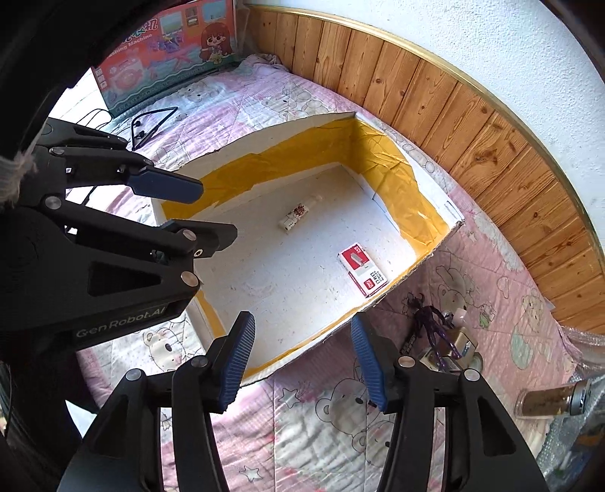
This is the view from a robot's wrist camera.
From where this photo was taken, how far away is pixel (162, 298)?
6.0 cm
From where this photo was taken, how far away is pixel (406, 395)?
6.2 cm
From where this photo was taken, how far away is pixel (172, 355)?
24.4 cm
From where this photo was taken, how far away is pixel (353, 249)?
31.4 cm
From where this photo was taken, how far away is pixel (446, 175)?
42.1 cm
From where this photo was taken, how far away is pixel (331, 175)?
38.2 cm
